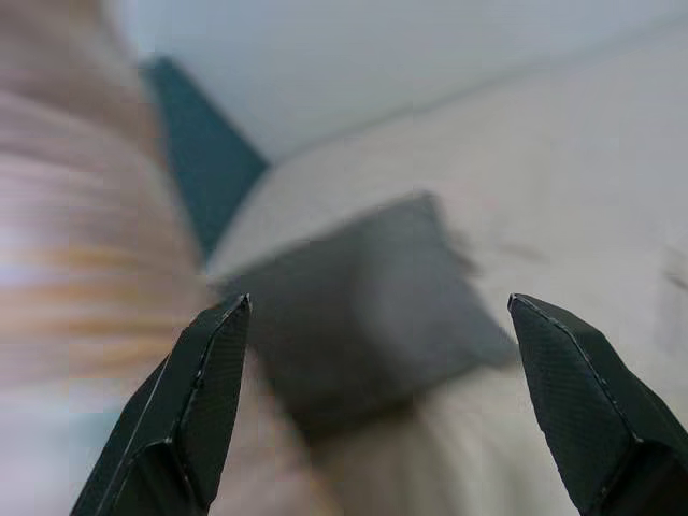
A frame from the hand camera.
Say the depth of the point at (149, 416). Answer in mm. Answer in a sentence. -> In this image, the depth of the point at (149, 416) is roughly 70 millimeters.
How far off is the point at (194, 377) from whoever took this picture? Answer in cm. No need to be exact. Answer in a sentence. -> The point at (194, 377) sits 8 centimeters from the camera.
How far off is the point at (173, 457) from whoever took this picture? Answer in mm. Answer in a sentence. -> The point at (173, 457) is at a depth of 68 millimeters.
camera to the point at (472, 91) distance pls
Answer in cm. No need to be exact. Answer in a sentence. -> Seen from the camera, the point at (472, 91) lies at a depth of 91 centimeters.
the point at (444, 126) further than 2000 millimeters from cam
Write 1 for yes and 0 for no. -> 0
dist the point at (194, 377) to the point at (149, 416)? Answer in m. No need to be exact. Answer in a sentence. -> The point at (194, 377) and the point at (149, 416) sit about 0.01 meters from each other.
